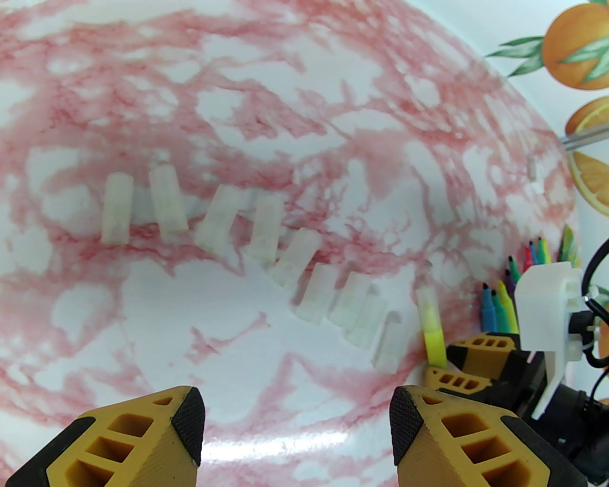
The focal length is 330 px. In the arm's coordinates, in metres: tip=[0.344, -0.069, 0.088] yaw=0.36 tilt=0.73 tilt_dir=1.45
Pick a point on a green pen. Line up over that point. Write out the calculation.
Green pen: at (500, 312)
Where the gripper would land: (219, 351)
Offset right in the image: about 0.272 m
Offset up in the image: about 0.005 m
Image right, in the arm's axes = (cos(yaw), sin(yaw)) = (cos(0.36), sin(0.36)) = (0.936, 0.352)
Image up, in the arm's axes = (-sin(yaw), cos(yaw)) = (-0.352, 0.936)
Move = offset right * image right + offset up * image up = 0.272 * (0.936, 0.352) + 0.005 * (-0.352, 0.936) = (0.253, 0.100) m
New position = tip + move = (0.344, -0.069) + (0.253, 0.100) = (0.597, 0.031) m
Distance to move = sqrt(0.253^2 + 0.100^2) = 0.272 m
Lined up before the move (within 0.02 m)? 0.272 >= 0.02, so no
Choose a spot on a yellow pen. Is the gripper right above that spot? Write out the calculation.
Yellow pen: at (502, 291)
Where the gripper would land: (219, 351)
Offset right in the image: about 0.280 m
Offset up in the image: about 0.027 m
Image right, in the arm's axes = (cos(yaw), sin(yaw)) = (cos(0.36), sin(0.36)) = (0.936, 0.352)
Image up, in the arm's axes = (-sin(yaw), cos(yaw)) = (-0.352, 0.936)
Move = offset right * image right + offset up * image up = 0.280 * (0.936, 0.352) + 0.027 * (-0.352, 0.936) = (0.253, 0.124) m
New position = tip + move = (0.344, -0.069) + (0.253, 0.124) = (0.597, 0.055) m
Distance to move = sqrt(0.253^2 + 0.124^2) = 0.282 m
Lined up (within 0.02 m)? 0.282 >= 0.02, so no
